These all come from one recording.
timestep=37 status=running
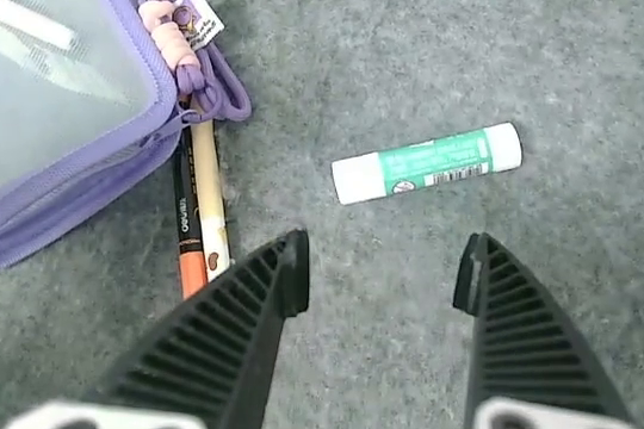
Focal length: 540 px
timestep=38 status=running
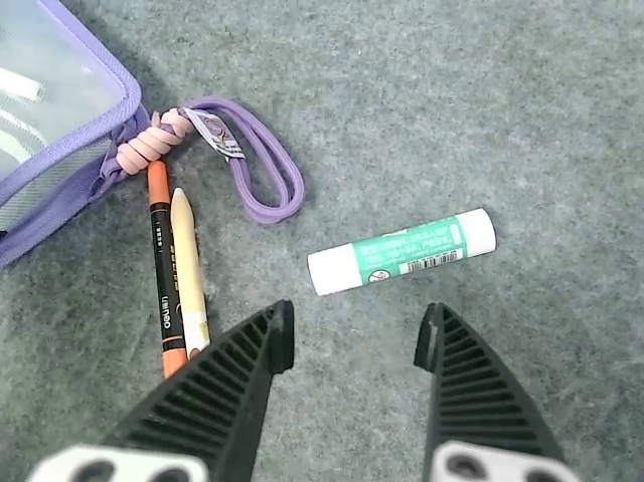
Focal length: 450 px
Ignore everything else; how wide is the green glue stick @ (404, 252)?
1.9 cm
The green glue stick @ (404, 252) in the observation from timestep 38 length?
8.4 cm
